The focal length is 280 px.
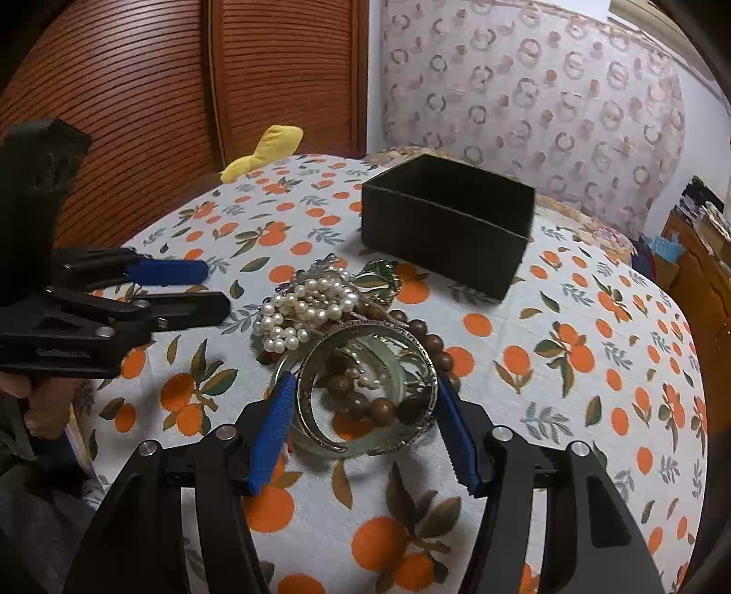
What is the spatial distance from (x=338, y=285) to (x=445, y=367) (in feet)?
0.24

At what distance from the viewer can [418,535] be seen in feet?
0.31

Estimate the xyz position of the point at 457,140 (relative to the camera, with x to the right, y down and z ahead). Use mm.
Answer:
(691, -1247, 1741)

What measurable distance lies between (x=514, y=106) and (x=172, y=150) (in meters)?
1.97

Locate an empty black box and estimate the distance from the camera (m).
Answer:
(448, 233), 0.186 m

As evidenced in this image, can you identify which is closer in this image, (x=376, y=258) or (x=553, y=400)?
(x=553, y=400)

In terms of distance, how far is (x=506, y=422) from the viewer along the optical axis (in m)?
0.13

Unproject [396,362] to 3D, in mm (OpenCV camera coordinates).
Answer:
(17, 27, 140)

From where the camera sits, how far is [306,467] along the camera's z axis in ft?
0.39

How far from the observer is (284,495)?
4.23 inches

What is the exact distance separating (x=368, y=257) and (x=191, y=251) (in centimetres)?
17.8

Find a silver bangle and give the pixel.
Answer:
(366,393)

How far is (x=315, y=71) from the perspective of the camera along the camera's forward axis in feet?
2.62

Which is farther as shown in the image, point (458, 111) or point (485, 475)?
point (458, 111)

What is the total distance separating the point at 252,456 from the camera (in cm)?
6.7

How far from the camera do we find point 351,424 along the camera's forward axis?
0.13 m

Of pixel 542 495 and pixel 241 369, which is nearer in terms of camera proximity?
pixel 542 495

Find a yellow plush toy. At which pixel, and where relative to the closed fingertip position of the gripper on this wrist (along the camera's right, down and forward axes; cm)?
[270,151], offset (-21.4, -39.3, 41.1)

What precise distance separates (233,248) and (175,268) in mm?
89

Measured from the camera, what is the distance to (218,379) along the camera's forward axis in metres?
0.15
